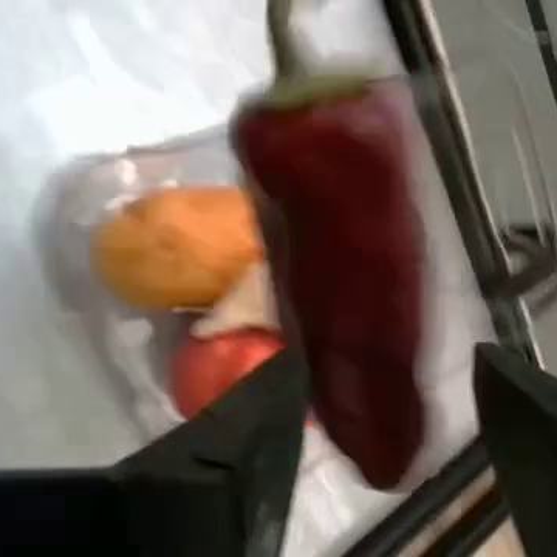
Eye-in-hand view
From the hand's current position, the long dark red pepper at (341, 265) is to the left.
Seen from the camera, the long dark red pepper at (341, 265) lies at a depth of 10 centimeters.
